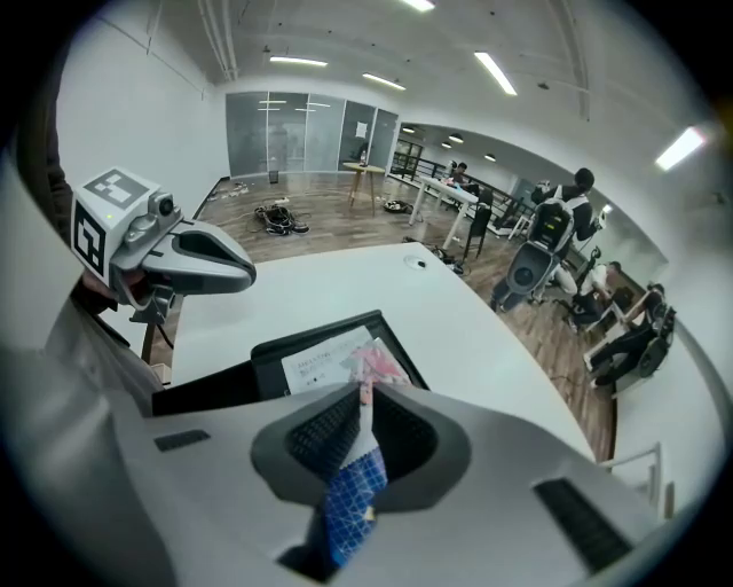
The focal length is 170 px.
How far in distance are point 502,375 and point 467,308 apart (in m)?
0.151

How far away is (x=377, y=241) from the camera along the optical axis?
2.002 metres

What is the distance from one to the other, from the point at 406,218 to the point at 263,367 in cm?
299.3

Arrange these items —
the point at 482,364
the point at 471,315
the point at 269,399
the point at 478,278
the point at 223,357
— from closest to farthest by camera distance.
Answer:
1. the point at 269,399
2. the point at 223,357
3. the point at 482,364
4. the point at 471,315
5. the point at 478,278

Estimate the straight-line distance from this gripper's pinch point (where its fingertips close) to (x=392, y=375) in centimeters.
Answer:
3.4

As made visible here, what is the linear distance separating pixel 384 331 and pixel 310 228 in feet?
6.968

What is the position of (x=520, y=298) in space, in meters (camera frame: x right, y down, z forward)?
(1.462, 0.017, 1.352)

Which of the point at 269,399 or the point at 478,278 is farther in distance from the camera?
the point at 478,278

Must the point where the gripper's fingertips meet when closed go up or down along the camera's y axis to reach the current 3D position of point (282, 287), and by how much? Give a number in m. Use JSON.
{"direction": "up", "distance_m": 0.070}

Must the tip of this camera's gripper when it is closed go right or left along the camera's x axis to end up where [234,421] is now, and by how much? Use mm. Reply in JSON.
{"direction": "left", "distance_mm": 42}

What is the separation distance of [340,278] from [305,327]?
12.7 cm

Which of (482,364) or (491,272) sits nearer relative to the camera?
(482,364)

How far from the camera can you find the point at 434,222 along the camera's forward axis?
9.341 ft

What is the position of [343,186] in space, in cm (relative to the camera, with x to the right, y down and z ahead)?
(-58.5, -249.7, 349.1)

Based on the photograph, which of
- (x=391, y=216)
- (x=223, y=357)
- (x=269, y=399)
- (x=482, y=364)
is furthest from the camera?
(x=391, y=216)

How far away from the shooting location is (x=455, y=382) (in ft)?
0.738

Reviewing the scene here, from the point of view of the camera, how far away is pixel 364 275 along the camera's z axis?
0.353 metres

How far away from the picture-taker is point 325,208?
2.480 meters

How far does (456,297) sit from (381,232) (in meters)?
2.026

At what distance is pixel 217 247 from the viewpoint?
14.0 cm

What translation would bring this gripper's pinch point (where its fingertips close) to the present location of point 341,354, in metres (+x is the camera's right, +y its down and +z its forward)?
(-0.016, -0.005, 0.032)

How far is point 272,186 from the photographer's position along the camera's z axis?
9.961 ft

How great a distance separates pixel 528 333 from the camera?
1.445 meters

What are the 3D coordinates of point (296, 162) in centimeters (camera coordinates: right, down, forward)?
(-193.4, -357.5, 370.4)

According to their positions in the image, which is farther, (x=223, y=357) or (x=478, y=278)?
(x=478, y=278)

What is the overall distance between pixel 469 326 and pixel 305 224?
2.206m

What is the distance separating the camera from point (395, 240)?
2.104 m
